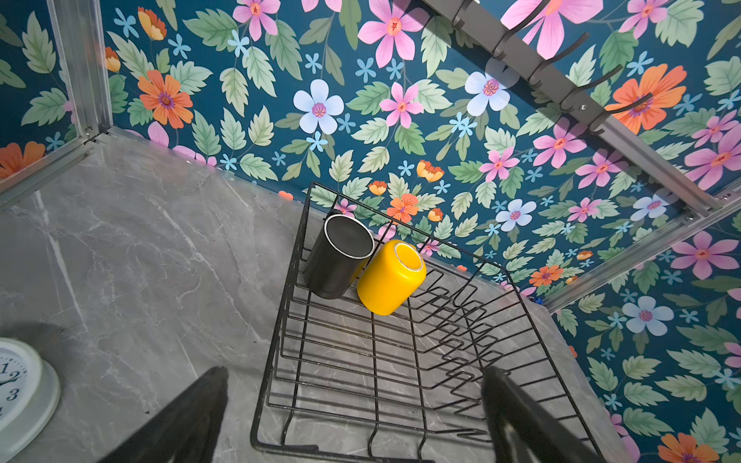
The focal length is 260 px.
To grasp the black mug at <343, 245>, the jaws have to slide left.
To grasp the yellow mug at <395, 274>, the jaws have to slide right.
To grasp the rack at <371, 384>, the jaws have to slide right.
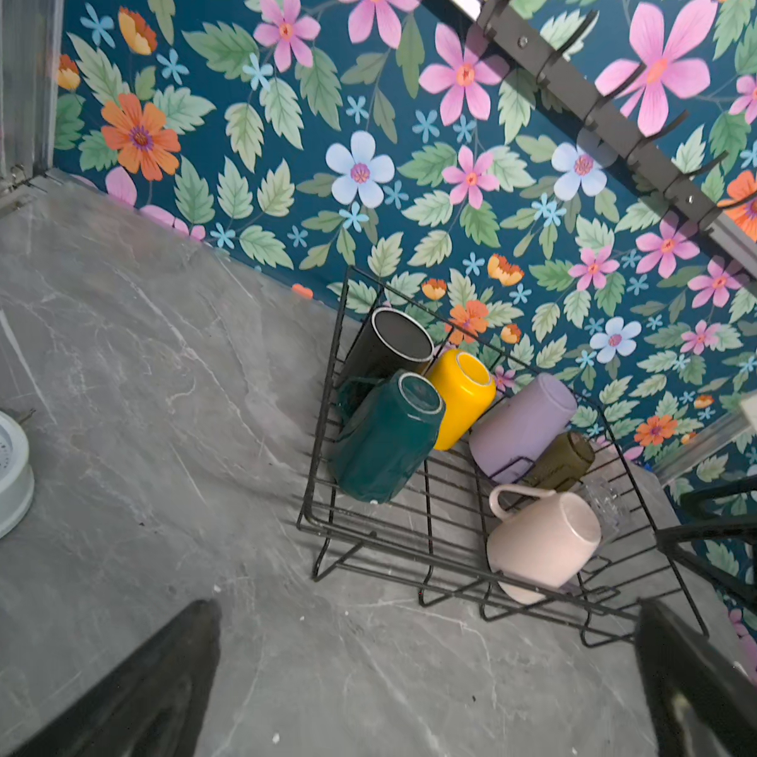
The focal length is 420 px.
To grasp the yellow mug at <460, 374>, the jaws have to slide right.
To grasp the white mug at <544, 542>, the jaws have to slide right.
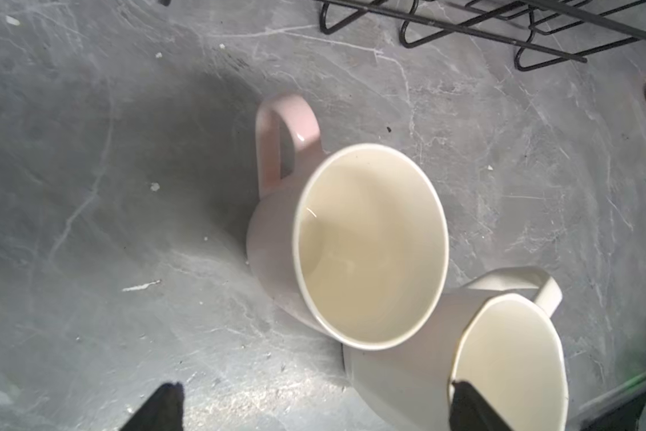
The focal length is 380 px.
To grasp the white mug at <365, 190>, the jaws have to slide right.
